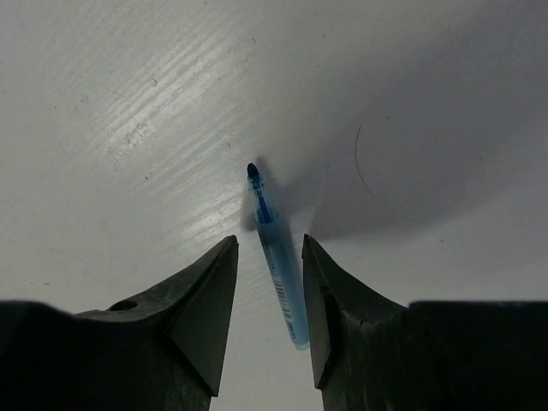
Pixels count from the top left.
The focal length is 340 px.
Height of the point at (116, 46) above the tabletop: 0.0 cm
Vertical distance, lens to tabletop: 13.3 cm
